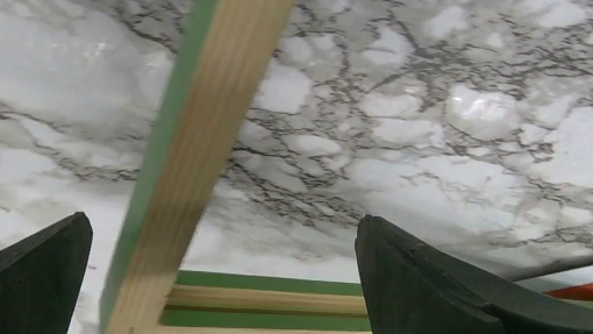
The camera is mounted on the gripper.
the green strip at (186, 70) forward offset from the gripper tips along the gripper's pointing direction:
0.7 inches.
